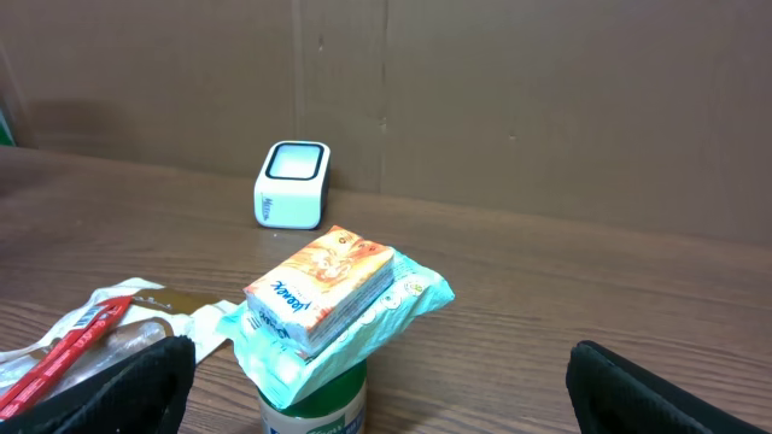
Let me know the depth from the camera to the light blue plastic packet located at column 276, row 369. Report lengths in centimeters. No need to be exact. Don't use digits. twenty centimetres
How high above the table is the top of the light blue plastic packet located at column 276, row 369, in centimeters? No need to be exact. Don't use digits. twelve centimetres
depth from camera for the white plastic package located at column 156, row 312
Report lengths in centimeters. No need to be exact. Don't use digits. thirty-three centimetres
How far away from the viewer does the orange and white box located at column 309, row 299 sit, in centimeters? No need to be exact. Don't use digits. twenty centimetres
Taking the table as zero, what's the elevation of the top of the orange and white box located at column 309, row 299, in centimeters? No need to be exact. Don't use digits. fourteen centimetres
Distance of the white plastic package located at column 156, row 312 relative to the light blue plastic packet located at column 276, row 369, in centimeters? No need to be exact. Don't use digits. nineteen centimetres
